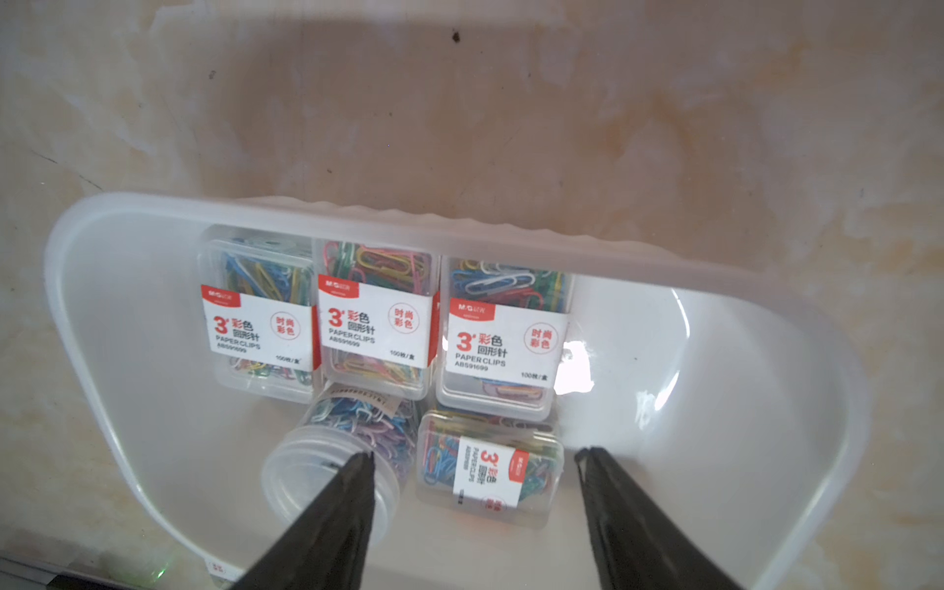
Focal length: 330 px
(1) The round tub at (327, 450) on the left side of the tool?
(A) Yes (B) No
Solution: (A)
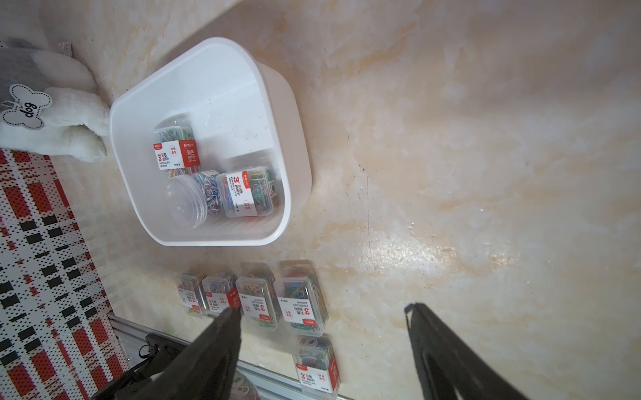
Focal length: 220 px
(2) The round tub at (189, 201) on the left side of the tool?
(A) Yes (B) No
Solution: (A)
